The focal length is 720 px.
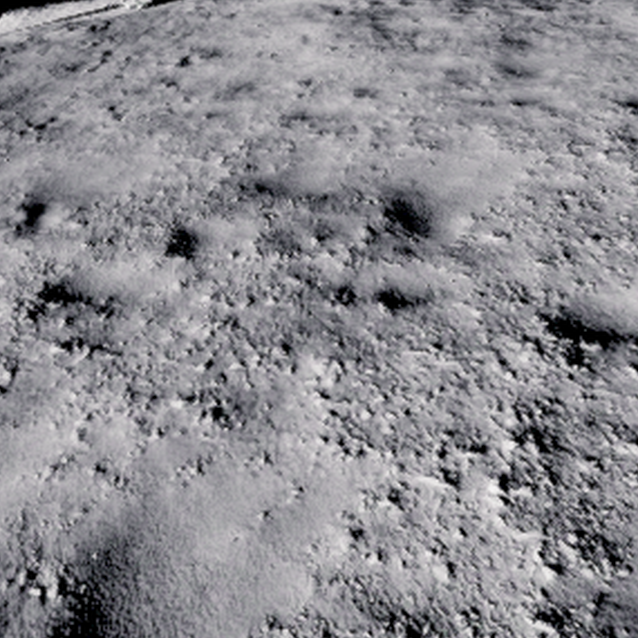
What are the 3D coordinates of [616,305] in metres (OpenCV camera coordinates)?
(1.93, -0.09, 4.37)

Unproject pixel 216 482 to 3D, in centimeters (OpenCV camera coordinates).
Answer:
(-51, 87, 395)

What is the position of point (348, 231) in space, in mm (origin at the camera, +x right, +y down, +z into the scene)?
(281, -727, 6111)

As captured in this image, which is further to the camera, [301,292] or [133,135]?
[133,135]

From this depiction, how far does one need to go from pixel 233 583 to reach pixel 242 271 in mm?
2965

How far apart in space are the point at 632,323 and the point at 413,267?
176 centimetres

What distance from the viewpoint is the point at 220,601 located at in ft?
10.9

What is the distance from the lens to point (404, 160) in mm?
7201

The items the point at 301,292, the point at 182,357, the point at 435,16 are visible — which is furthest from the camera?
the point at 435,16

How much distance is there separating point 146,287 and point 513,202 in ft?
9.97

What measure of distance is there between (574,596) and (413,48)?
389 inches

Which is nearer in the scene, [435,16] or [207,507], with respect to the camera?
[207,507]

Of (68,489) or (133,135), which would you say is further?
(133,135)

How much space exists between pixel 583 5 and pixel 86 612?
11.7 m

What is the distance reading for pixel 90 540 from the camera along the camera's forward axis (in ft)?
12.6

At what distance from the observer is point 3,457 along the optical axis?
4.56 meters

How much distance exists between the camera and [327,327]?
4926 millimetres

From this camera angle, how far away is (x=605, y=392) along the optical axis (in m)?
3.74

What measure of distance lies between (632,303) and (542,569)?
2.11 meters

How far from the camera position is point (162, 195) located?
768cm

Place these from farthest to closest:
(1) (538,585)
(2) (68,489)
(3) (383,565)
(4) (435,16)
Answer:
(4) (435,16), (2) (68,489), (3) (383,565), (1) (538,585)

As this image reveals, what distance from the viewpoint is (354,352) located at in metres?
4.61

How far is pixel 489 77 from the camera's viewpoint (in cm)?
904
